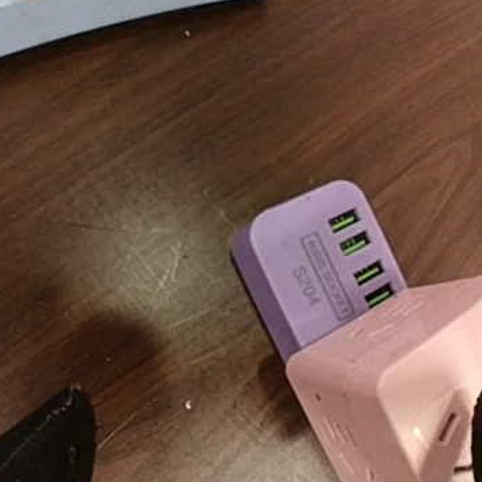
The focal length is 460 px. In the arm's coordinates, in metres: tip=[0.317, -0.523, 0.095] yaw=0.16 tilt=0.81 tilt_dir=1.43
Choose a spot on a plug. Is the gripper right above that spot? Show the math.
Plug: at (313, 258)
Going straight down, the gripper lands at: (222, 384)
Error right in the image: about 0.027 m
Error up in the image: about 0.047 m
Image right, in the arm's axes = (cos(yaw), sin(yaw)) = (cos(0.16), sin(0.16)) = (0.987, 0.159)
Image up, in the arm's axes = (-sin(yaw), cos(yaw)) = (-0.159, 0.987)
Move = error right * image right + error up * image up = 0.027 * (0.987, 0.159) + 0.047 * (-0.159, 0.987) = (0.019, 0.051) m
Target = tip + move = (0.317, -0.523) + (0.019, 0.051) = (0.336, -0.472) m
Distance to move = sqrt(0.019^2 + 0.051^2) = 0.054 m
Lined up (within 0.02 m)? 0.054 >= 0.02, so no
